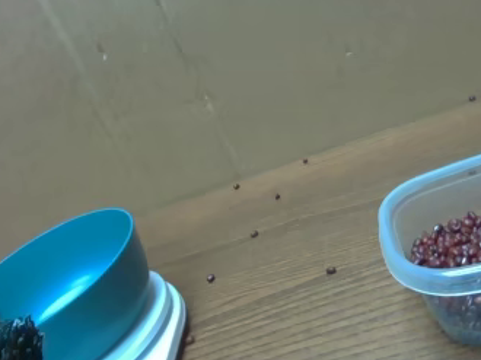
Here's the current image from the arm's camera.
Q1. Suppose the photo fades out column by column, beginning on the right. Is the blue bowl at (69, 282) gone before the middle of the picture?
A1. No

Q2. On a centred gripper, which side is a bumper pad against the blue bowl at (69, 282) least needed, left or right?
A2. Right

